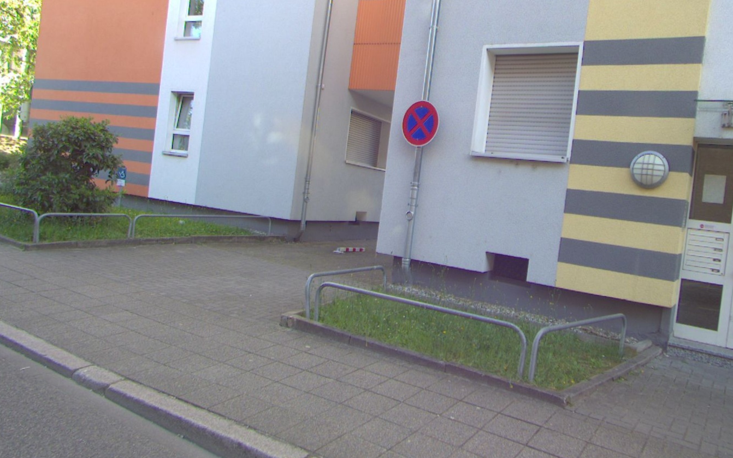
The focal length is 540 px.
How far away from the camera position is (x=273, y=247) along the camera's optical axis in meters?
11.3

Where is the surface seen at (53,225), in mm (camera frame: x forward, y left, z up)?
(9380, 5042, 59)

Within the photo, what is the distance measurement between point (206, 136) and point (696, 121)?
10979 millimetres

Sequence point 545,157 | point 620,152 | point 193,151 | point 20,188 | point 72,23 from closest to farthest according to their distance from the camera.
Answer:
point 620,152
point 545,157
point 20,188
point 193,151
point 72,23

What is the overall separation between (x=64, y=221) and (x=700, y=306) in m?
9.92

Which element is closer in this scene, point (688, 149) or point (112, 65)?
point (688, 149)

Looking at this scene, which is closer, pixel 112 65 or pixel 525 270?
pixel 525 270

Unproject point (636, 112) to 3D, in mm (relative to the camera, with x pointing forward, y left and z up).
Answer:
(5626, -2976, 1228)

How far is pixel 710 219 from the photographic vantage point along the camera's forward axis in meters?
5.54

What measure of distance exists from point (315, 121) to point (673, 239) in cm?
838

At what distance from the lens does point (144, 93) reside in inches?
572

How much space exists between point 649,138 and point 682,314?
1.94 m

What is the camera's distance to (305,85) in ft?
39.2

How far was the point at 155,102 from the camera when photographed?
47.0 feet

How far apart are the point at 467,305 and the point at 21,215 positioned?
7567mm

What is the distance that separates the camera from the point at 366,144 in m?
14.9

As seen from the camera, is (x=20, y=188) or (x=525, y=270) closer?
(x=525, y=270)

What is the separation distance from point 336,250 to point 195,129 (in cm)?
472

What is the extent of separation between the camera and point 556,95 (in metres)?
6.44

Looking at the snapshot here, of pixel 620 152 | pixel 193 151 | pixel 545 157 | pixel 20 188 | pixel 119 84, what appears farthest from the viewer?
pixel 119 84

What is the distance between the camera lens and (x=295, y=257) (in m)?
10.3

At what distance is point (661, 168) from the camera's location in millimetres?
5420

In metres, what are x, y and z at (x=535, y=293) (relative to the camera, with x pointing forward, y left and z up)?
(6.48, -2.08, -0.76)
